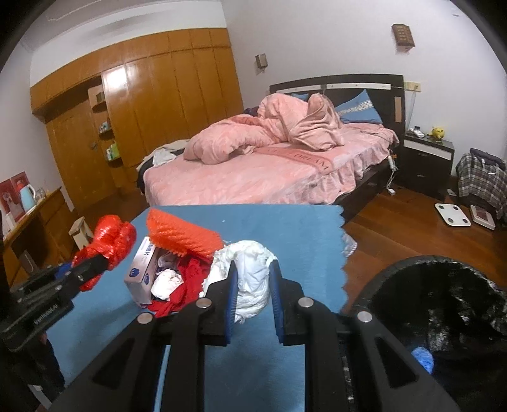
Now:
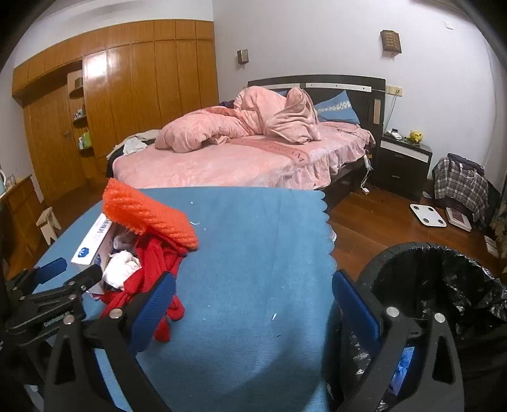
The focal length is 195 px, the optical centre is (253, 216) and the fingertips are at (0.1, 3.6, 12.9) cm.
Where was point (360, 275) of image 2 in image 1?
[363, 289]
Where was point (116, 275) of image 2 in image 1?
[162, 289]
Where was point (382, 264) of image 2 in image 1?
[385, 280]
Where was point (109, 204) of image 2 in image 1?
[155, 235]
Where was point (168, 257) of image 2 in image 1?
[206, 273]
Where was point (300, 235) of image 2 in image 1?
[317, 251]
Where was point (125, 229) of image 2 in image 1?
[168, 252]
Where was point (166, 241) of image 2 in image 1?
[204, 261]
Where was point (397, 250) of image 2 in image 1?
[401, 266]
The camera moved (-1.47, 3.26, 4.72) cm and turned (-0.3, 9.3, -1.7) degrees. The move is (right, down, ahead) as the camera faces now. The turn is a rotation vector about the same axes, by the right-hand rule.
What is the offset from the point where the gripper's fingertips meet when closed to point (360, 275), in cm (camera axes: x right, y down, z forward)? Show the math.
Same point in image 1: (363, 289)
Lens distortion: too large to triangulate
Depth ≈ 18.6 cm
Right of the camera ≈ 11.8 cm
Down from the camera ≈ 6.5 cm
Offset = (right, down, depth) - fingertips = (11.8, 6.5, 18.6) - (0.1, 3.6, 12.9) = (11.7, 2.9, 5.7) cm
Would the fingertips close on that exact spot? no
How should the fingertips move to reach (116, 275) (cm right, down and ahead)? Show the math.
Same point in image 1: (162, 289)
Lens distortion: large, but it mostly cancels out here
Corrected for the turn = (162, 289) rotated by (0.3, -9.3, 1.7) degrees = (118, 291)
Shift in y = 291 - 275 = 16 px
Pixels from centre = 291 - 216 = 75 px
Depth = (focal length · move down - pixels from centre · move ahead) / shift = (195 · 3.26 - 75 · 4.72) / 16 = (635.7 - 354) / 16 = 281.7 / 16 = 17.6 cm
Right of the camera ≈ -15.9 cm
Down from the camera ≈ 6.8 cm
Offset = (right, down, depth) - fingertips = (-15.9, 6.8, 17.6) - (0.1, 3.6, 12.9) = (-16.0, 3.2, 4.7) cm
Would the fingertips close on that exact spot? no
